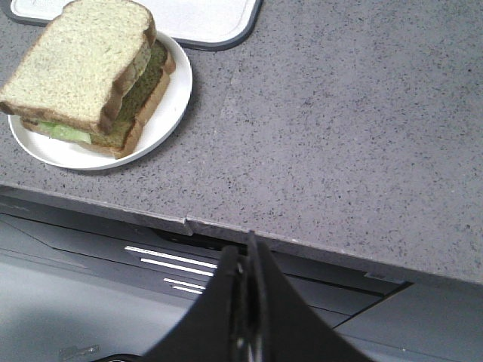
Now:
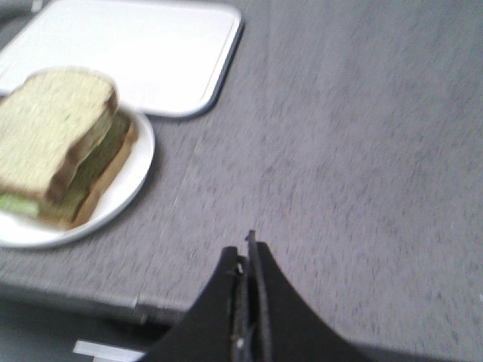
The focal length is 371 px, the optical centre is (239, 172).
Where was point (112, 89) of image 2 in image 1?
[150, 17]
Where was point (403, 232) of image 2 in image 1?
[439, 166]
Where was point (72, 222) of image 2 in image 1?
[121, 150]
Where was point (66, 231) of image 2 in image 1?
[117, 158]
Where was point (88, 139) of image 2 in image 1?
[131, 70]
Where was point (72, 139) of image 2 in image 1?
[116, 71]
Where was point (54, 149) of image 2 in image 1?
[101, 80]
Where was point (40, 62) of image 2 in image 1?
out of view
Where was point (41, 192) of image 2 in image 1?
[94, 123]
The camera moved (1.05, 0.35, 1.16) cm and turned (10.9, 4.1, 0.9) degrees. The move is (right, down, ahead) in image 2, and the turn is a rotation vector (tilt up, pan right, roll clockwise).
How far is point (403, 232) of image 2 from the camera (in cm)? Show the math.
Match in image 1: (439, 166)
Lens distortion: small
Without the rotation = (439, 166) rotated by (-10.9, -4.1, -0.9) degrees = (409, 233)
Shift in x = 409 − 403 = 6 px, too small to triangulate
Depth by eye ≈ 32.8 cm
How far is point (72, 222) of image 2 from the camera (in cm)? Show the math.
Match in image 1: (121, 150)
Lens distortion: small
Without the rotation = (121, 150) rotated by (-10.9, -4.1, -0.9) degrees = (90, 223)
Shift in x = 90 − 72 = 18 px
Pixels from centre = 90 − 239 = -149 px
Depth = (focal length × move right − pixels from centre × move ahead) ÷ shift = (371 × 1.05 − (-149) × 1.16) ÷ 18 = (389.55 − (-172.84)) ÷ 18 = 562.39 ÷ 18 = 31.2 cm
